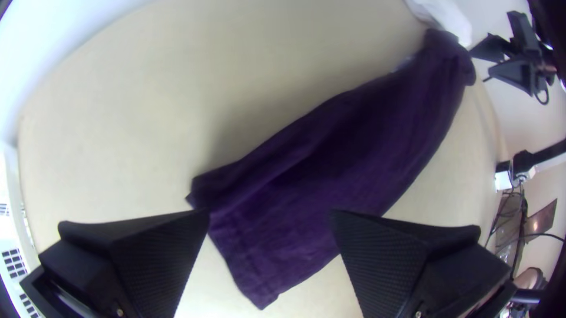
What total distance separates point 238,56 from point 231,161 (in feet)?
0.408

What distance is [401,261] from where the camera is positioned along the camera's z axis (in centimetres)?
5.0

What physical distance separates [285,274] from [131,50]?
31.9 centimetres

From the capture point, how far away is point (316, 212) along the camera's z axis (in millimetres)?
163

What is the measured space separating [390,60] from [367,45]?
0.046 metres

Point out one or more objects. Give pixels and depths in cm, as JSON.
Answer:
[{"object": "shirt", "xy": [354, 148], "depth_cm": 16.6}]

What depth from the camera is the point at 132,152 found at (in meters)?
0.176

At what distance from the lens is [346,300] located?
0.183 meters

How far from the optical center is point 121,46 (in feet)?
0.624

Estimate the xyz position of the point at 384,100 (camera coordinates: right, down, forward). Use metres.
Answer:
(0.119, -0.064, 0.177)

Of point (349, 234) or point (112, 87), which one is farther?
point (112, 87)

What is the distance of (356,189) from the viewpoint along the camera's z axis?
0.165m

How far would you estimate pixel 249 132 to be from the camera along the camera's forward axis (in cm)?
19.8

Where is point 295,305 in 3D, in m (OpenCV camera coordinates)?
(0.028, 0.151, 0.175)

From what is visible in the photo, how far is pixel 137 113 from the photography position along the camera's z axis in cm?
18.2

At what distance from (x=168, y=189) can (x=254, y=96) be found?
128 millimetres

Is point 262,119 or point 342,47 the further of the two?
point 342,47

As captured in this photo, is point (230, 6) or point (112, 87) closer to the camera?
point (112, 87)
